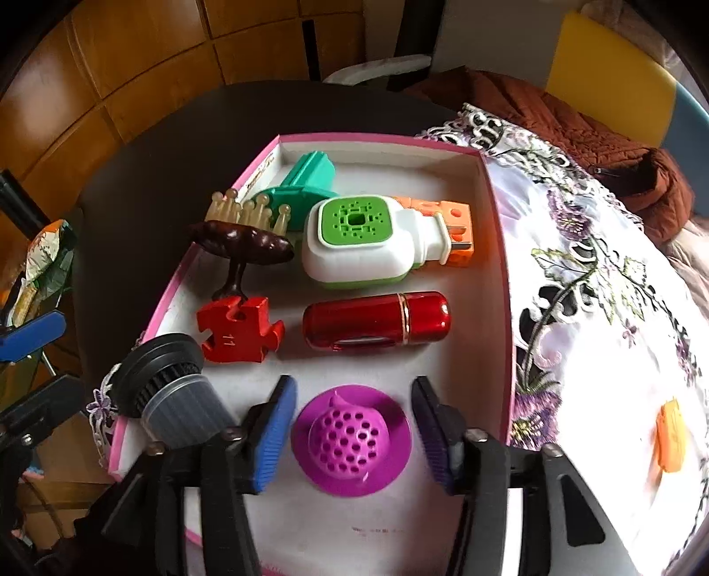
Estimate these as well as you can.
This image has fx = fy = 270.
Operator: If the orange block at x=457, y=222 were perfectly sharp in this shot, would any blur on the purple perforated strainer come from it being behind the focus or in front of the focus?
A. in front of the focus B. behind the focus
Robot: A.
Operator: If the red tube stays put and the dark massager is nudged so they touch, which way is the dark massager nudged, left or right, as the camera sees it?
A. left B. right
Robot: B.
Operator: Which way, left or right in the image, would the orange block at x=457, y=222 be shoved if the purple perforated strainer were pushed straight into it?
A. left B. right
Robot: B.
Operator: If the photo were rotated 180 degrees, which side of the orange block at x=457, y=222 would the dark massager be on, left or right?
A. left B. right
Robot: B.
Operator: If you crop this photo a little at a time from the top edge, which of the dark massager or the purple perforated strainer gets cut off first?
A. the dark massager B. the purple perforated strainer
Robot: A.
